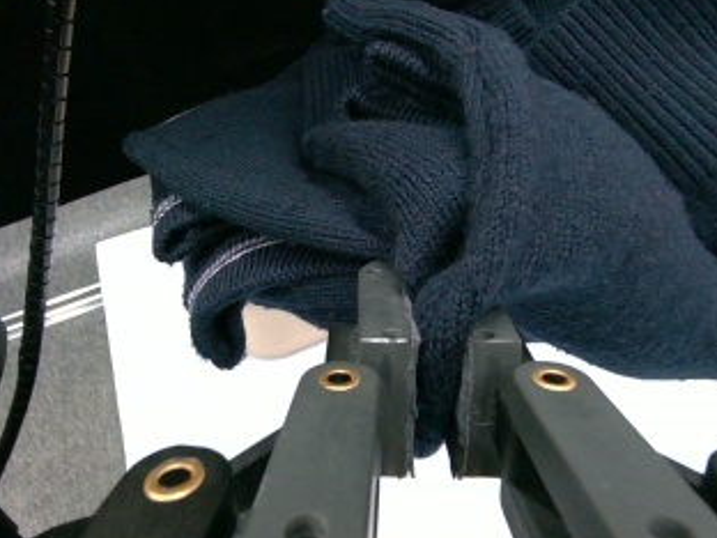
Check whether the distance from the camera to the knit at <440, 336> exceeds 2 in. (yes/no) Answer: Yes
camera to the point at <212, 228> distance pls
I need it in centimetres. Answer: 13 cm
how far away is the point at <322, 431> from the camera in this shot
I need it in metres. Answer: 0.06 m
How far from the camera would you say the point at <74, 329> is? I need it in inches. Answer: 48 in
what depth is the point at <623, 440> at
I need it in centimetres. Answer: 6 cm
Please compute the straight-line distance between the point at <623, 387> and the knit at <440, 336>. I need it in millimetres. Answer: 268 mm
